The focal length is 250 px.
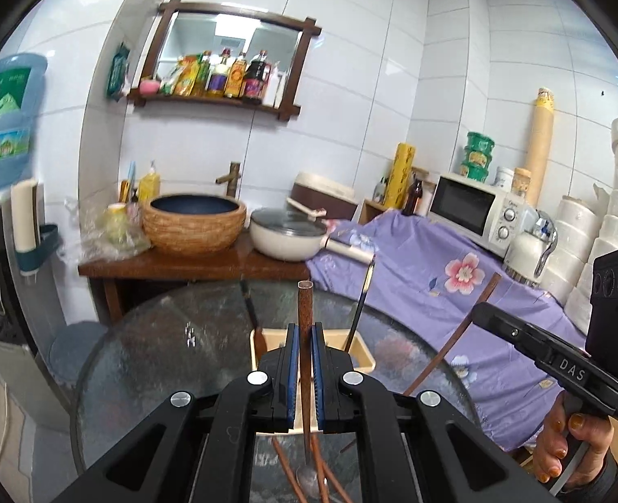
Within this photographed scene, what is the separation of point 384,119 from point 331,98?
34.5 centimetres

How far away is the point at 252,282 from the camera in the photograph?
701 mm

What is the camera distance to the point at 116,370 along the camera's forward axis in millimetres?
300

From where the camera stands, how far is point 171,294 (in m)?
0.553

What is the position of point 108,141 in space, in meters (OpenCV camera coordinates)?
(-0.751, -0.429, 0.647)

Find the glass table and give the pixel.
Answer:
(144,357)

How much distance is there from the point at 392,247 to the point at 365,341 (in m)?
0.581

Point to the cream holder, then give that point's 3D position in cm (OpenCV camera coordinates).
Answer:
[366,357], at (7.1, 13.1, 28.4)

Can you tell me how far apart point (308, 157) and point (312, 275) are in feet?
2.054

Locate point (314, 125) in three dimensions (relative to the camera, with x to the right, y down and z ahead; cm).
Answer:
(2.6, -61.3, 110.4)

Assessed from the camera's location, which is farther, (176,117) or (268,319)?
(176,117)

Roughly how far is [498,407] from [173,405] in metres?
0.862

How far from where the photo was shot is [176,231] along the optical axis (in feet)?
2.176

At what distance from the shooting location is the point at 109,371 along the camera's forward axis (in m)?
0.290

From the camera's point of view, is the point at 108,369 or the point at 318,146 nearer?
the point at 108,369

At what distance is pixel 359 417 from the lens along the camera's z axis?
6.1 cm

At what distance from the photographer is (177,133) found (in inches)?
34.80

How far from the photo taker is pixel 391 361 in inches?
19.51

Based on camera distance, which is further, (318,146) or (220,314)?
(318,146)
